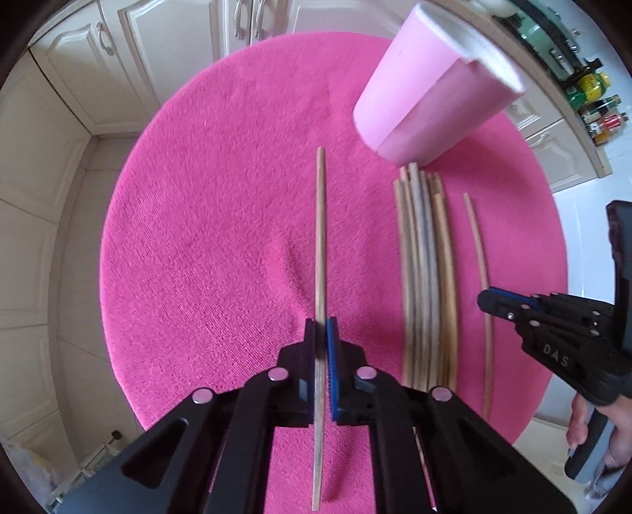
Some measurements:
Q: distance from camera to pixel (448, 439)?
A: ~4.4 cm.
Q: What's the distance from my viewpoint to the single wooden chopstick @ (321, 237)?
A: ~13.3 cm.
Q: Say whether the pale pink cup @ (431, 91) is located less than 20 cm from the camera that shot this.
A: Yes.
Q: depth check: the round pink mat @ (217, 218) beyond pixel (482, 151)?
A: No.
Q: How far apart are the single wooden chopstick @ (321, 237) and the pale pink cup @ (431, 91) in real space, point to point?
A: ~10.7 cm.
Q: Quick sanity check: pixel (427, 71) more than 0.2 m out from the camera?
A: No.
